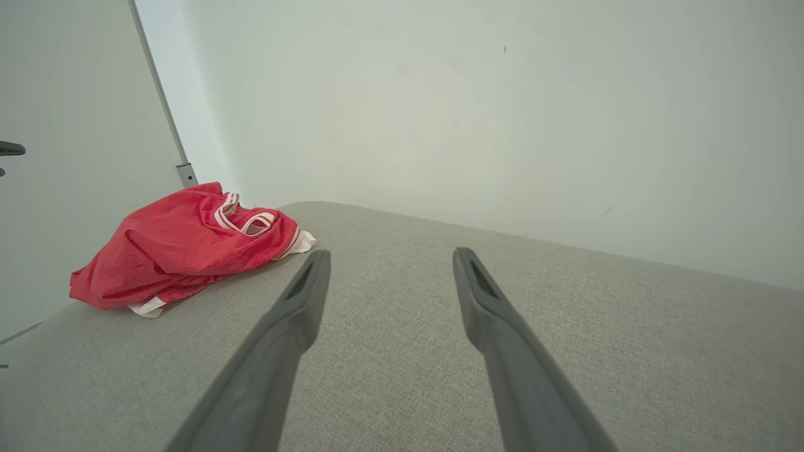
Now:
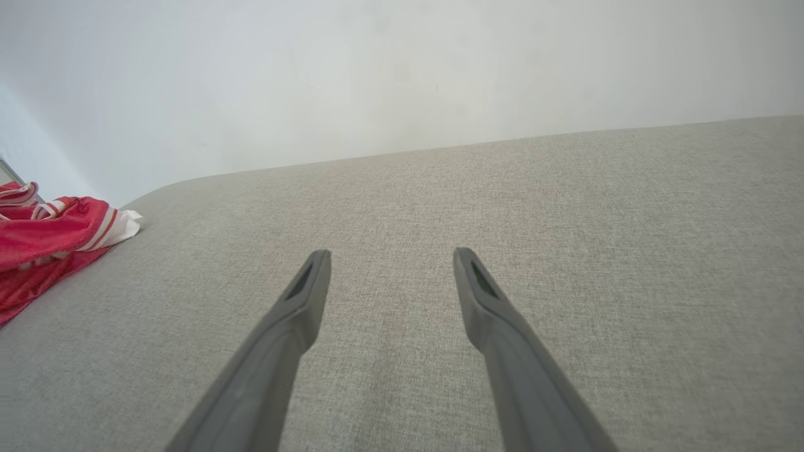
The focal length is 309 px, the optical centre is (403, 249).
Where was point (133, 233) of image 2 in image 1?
[304, 251]
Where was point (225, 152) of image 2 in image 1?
[362, 183]
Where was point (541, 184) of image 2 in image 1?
[729, 341]
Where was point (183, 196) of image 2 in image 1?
[338, 223]
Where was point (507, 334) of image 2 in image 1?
on the gripper
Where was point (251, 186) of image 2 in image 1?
[404, 236]
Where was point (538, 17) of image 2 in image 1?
[721, 148]
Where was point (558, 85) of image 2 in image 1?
[722, 215]
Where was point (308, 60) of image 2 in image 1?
[469, 130]
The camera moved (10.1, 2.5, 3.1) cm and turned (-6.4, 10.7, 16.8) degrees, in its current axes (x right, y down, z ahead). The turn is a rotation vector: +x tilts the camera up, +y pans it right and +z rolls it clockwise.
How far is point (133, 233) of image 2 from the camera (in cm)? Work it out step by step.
In image 1: (304, 251)
Lens distortion: small
Corrected for the turn = (304, 251) rotated by (6.4, -10.7, -16.8) degrees = (236, 255)
Parallax in x = 236 − 133 = 103 px
Pixels from centre = 236 − 403 = -167 px
Depth = (focal length × move right − pixels from centre × move ahead) ÷ parallax = (309 × 10.1 − (-167) × 3.1) ÷ 103 = (3120.9 − (-517.7)) ÷ 103 = 3638.6 ÷ 103 = 35.3 cm
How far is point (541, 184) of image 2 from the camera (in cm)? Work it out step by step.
In image 1: (729, 341)
Lens distortion: too large to triangulate
Depth ≈ 23.7 cm
